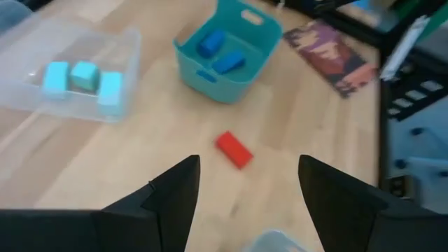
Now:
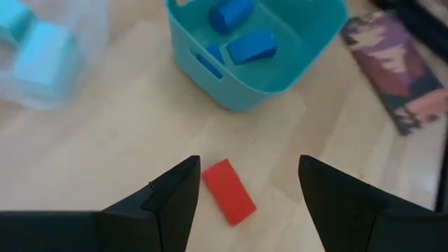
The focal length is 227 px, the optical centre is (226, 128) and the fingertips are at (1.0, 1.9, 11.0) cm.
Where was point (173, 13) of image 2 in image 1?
[179, 49]
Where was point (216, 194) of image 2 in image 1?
[225, 150]
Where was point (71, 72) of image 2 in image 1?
[125, 98]
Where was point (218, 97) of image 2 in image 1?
[214, 95]
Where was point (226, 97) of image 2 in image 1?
[220, 94]
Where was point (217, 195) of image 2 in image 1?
[226, 151]
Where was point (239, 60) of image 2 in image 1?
[223, 71]
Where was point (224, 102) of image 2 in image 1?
[219, 98]
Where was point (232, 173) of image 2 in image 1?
[233, 137]
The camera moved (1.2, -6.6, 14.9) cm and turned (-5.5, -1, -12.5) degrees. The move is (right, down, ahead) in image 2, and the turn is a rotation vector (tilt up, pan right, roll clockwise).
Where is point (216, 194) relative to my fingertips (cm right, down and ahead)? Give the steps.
In image 1: (225, 150)
Lens distortion: small
Corrected for the turn = (225, 150) rotated by (5.5, 1, 12.5) degrees = (227, 128)
Shift in y = 128 - 194 = -66 px
Pixels from centre = 128 - 128 = 0 px
Depth = (focal length · move down - pixels from centre · move ahead) / shift = (227 · (-6.6) - 0 · 14.9) / (-66) = (-1498.2 - 0) / (-66) = -1498.2 / (-66) = 22.7 cm
Right of the camera = (x - centre x) · depth / focal length = (216 - 226) · 22.7 / 227 = -1.0 cm
Down from the camera = (y - centre y) · depth / focal length = (194 - 128) · 22.7 / 227 = 6.6 cm
Offset = (right, down, depth) - fingertips = (-1.0, 6.6, 22.7) - (1.0, 1.9, 11.0) = (-2.0, 4.7, 11.7) cm
Between the fingers? no
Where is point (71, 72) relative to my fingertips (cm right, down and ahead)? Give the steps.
In image 1: (125, 98)
Lens distortion: small
Corrected for the turn = (125, 98) rotated by (5.5, 1, 12.5) degrees = (139, 55)
Shift in x = 139 - 71 = 68 px
Pixels from centre = 139 - 226 = -87 px
Depth = (focal length · move right - pixels from centre · move ahead) / shift = (227 · 1.2 - (-87) · 14.9) / 68 = (272.4 - (-1296.3)) / 68 = 1568.7 / 68 = 23.1 cm
Right of the camera = (x - centre x) · depth / focal length = (71 - 226) · 23.1 / 227 = -15.8 cm
Down from the camera = (y - centre y) · depth / focal length = (72 - 128) · 23.1 / 227 = -5.7 cm
Offset = (right, down, depth) - fingertips = (-15.8, -5.7, 23.1) - (1.0, 1.9, 11.0) = (-16.8, -7.6, 12.1) cm
Between the fingers? no
